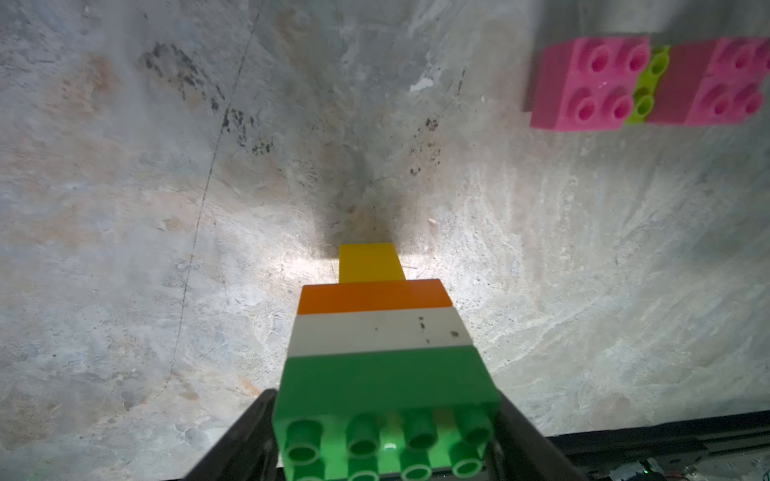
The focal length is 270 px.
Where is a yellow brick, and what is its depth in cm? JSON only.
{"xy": [370, 263], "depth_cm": 13.8}
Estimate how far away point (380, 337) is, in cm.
9.2
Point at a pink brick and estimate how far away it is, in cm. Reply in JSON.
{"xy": [589, 71], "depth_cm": 10.5}
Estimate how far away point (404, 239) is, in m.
0.162
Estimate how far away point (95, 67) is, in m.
0.110
